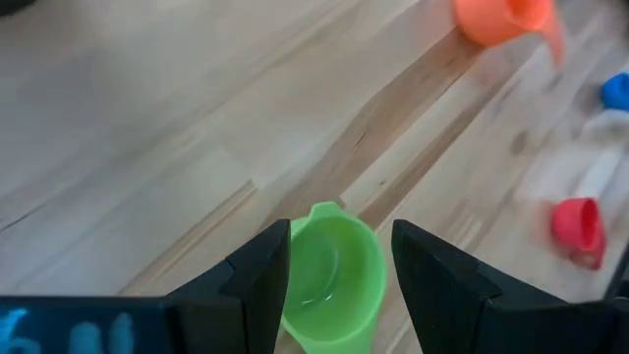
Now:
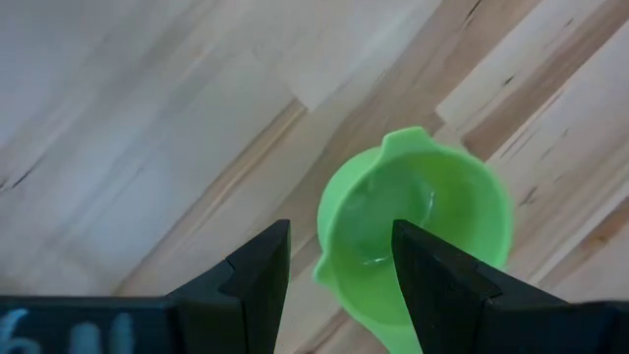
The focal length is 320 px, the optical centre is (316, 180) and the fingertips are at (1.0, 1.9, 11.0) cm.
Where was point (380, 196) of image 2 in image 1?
[305, 252]
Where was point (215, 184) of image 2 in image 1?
[183, 238]
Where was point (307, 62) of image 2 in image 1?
[260, 157]
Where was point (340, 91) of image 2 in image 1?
[281, 179]
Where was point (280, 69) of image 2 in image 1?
[243, 159]
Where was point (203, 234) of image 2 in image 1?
[165, 280]
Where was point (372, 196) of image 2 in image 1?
[299, 253]
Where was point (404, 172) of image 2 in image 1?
[321, 235]
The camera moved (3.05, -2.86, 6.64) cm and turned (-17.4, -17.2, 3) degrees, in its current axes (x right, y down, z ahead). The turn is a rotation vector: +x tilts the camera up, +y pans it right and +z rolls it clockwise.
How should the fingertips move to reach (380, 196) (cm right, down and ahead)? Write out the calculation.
In image 1: (305, 252)
Lens distortion: small
With the camera's turn undone = (305, 252) rotated by (17.4, 17.2, -3) degrees = (404, 152)
Shift in y = 152 - 196 = -44 px
Pixels from centre = 152 - 180 = -28 px
Depth = (focal length * move down - pixels from centre * move ahead) / shift = (320 * (-2.86) - (-28) * 6.64) / (-44) = (-915.2 - (-185.92)) / (-44) = -729.28 / (-44) = 16.6 cm
Right of the camera = (x - centre x) * depth / focal length = (380 - 316) * 16.6 / 320 = 3.3 cm
Down from the camera = (y - centre y) * depth / focal length = (196 - 180) * 16.6 / 320 = 0.8 cm
Offset = (right, down, depth) - fingertips = (3.3, 0.8, 16.6) - (1.0, 1.9, 11.0) = (2.3, -1.1, 5.6) cm
Between the fingers? no
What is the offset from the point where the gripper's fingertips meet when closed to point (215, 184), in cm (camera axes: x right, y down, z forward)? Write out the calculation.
In image 1: (183, 238)
Lens distortion: small
With the camera's turn undone = (183, 238) rotated by (17.4, 17.2, -3) degrees = (288, 143)
Shift in x = 288 - 215 = 73 px
Pixels from centre = 288 - 316 = -28 px
Depth = (focal length * move right - pixels from centre * move ahead) / shift = (320 * 3.05 - (-28) * 6.64) / 73 = (976 - (-185.92)) / 73 = 1161.92 / 73 = 15.9 cm
Right of the camera = (x - centre x) * depth / focal length = (215 - 316) * 15.9 / 320 = -5.0 cm
Down from the camera = (y - centre y) * depth / focal length = (184 - 180) * 15.9 / 320 = 0.2 cm
Offset = (right, down, depth) - fingertips = (-5.0, 0.2, 15.9) - (1.0, 1.9, 11.0) = (-6.0, -1.7, 4.9) cm
Between the fingers? no
